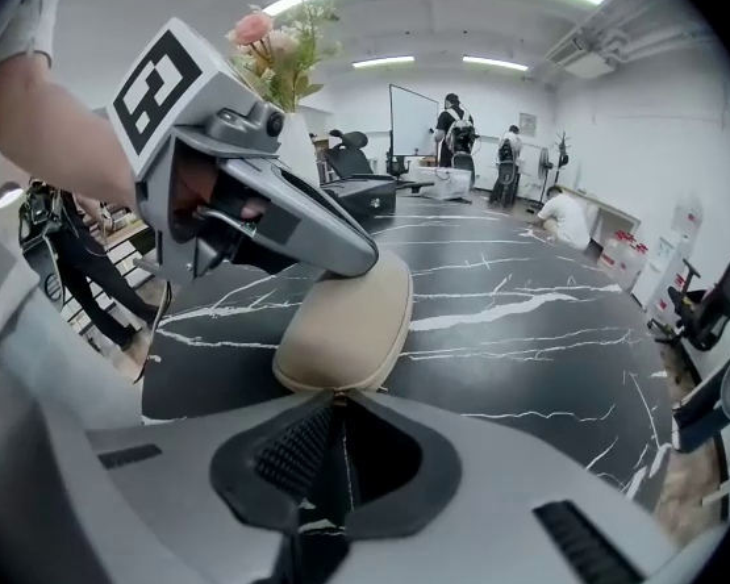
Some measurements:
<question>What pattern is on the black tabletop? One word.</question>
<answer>Marbled</answer>
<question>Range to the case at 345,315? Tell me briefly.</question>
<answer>The camera depth at the case at 345,315 is 12.4 cm.</answer>
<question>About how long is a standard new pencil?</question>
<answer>About 19 cm</answer>
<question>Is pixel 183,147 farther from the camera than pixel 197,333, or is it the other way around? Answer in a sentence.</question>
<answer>Comparing pixel 183,147 with pixel 197,333, the object at greater depth is pixel 197,333.</answer>
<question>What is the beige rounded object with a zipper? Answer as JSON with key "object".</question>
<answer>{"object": "zippered case"}</answer>
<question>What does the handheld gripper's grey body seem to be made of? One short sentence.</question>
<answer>It seems to be made of plastic.</answer>
